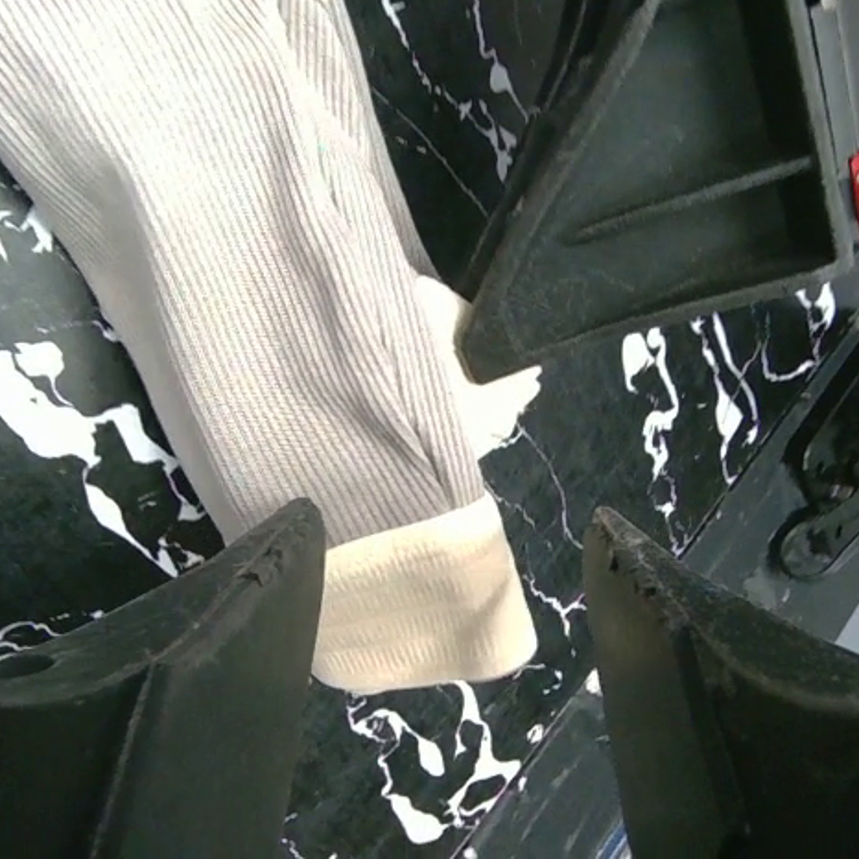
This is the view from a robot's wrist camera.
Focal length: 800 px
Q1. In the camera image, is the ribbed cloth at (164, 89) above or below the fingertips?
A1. above

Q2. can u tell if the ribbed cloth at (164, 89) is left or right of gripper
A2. left

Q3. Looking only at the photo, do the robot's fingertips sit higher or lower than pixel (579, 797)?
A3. higher

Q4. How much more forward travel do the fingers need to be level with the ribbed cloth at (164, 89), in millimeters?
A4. 47

